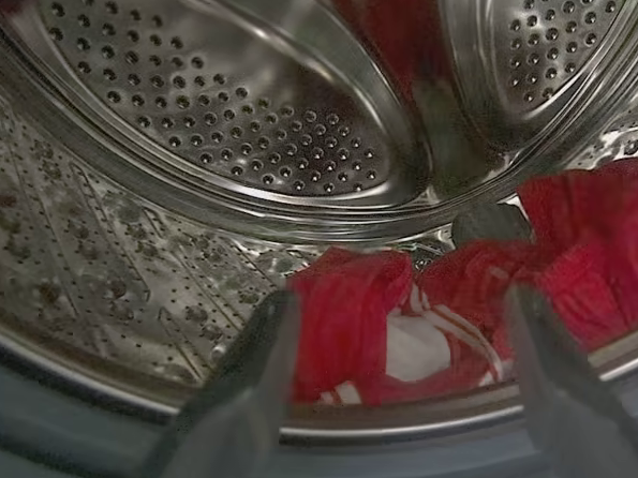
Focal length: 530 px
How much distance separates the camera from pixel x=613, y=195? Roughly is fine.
0.30 meters.
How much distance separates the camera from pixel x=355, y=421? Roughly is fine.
0.21 meters.
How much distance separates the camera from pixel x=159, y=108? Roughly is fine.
0.46 meters.
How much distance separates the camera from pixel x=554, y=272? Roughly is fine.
0.30 meters.
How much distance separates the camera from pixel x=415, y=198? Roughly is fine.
0.51 meters.
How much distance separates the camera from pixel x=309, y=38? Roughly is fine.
0.44 meters.
